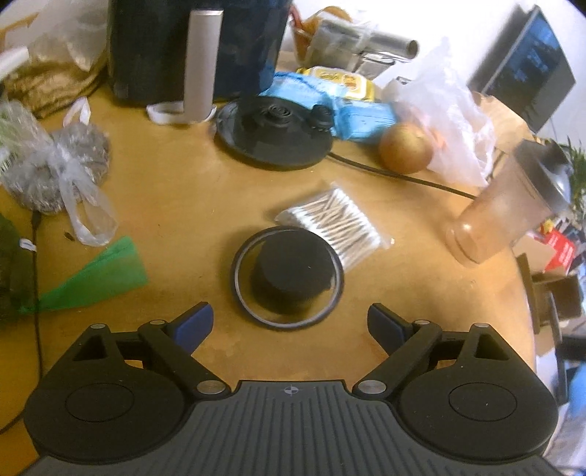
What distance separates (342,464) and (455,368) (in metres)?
0.045

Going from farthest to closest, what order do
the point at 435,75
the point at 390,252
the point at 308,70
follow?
1. the point at 308,70
2. the point at 435,75
3. the point at 390,252

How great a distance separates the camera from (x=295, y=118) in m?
0.324

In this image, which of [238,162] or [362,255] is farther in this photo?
[238,162]

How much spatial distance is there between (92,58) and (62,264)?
1.098 feet

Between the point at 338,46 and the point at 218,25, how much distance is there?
0.806 ft

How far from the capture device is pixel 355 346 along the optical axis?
22.2cm

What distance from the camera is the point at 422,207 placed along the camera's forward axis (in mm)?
347

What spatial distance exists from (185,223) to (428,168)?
0.378m

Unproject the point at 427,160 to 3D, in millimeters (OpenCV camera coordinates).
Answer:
(190, -116, 332)

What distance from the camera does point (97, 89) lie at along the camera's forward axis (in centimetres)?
30.9

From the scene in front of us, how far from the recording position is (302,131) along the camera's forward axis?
12.68 inches

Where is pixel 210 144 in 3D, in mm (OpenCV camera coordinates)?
(-95, -119, 298)

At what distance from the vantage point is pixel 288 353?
20.5 cm

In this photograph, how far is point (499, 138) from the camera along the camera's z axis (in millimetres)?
525

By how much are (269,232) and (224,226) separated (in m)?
0.053

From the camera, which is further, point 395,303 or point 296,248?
point 395,303

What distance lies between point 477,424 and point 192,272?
0.712 ft

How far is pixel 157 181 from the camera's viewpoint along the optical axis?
0.253 m

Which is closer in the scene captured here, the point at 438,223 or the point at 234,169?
the point at 234,169

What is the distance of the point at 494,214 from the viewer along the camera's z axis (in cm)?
25.3

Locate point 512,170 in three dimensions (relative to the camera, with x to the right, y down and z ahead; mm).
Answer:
(243, -81, 217)

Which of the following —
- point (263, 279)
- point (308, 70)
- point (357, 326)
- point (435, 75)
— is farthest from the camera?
point (308, 70)
